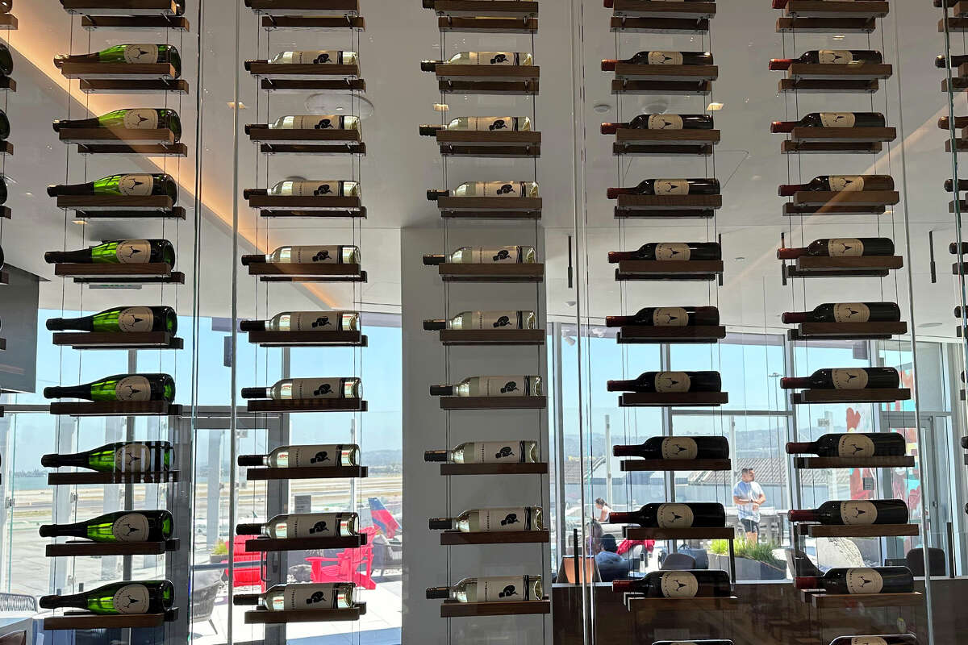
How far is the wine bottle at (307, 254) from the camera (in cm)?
194.5
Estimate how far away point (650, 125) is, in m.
1.961
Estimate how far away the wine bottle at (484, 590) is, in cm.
187.0
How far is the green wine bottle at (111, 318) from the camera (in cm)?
183.2
